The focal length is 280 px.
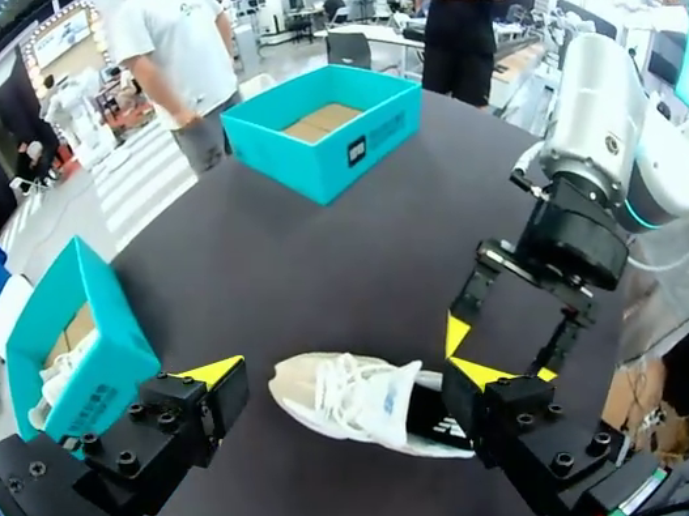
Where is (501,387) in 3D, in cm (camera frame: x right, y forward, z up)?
(4.9, 7.0, -4.1)

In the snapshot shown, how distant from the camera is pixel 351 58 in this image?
1.63 m

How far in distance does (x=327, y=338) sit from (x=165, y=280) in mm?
333

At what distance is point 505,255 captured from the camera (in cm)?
20.2

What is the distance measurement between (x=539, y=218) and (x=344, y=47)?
6.692ft

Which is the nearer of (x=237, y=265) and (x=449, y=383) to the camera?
(x=449, y=383)

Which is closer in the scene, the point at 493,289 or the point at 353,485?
the point at 353,485

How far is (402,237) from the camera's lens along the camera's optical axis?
0.47m

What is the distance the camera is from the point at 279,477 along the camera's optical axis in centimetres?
27.1

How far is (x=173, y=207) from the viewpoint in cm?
55.9

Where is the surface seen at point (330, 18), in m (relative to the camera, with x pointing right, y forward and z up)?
(-0.286, 3.773, 4.524)

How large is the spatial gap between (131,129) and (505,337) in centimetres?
470.5

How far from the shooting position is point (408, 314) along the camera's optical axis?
1.284ft

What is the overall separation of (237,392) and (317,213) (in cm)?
43.5

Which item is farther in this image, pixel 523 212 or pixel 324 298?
pixel 523 212

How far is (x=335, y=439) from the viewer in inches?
11.81

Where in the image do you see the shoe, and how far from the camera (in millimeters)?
(349, 399), 249 millimeters

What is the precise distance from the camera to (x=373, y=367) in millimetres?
265
